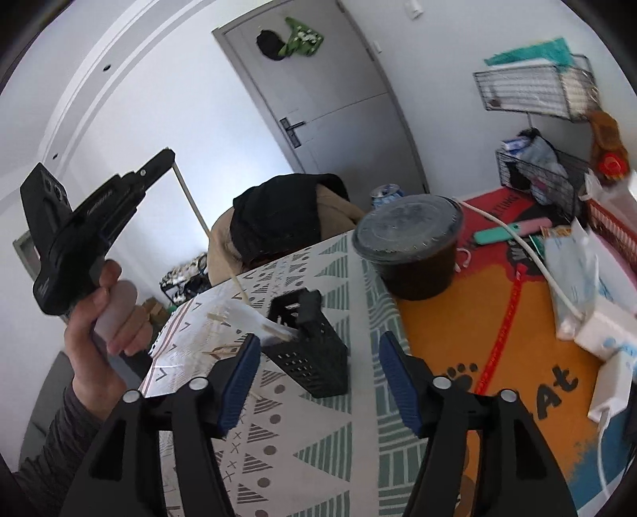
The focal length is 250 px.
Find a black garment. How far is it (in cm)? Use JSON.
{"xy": [275, 221], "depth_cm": 66.1}
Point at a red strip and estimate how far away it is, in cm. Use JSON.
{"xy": [503, 334], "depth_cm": 23.2}
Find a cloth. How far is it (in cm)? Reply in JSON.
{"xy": [339, 216], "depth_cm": 62.9}
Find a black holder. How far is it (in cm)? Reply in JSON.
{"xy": [315, 360], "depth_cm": 23.2}
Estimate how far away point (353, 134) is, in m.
1.474
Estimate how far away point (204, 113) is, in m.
1.356
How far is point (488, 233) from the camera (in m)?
0.352
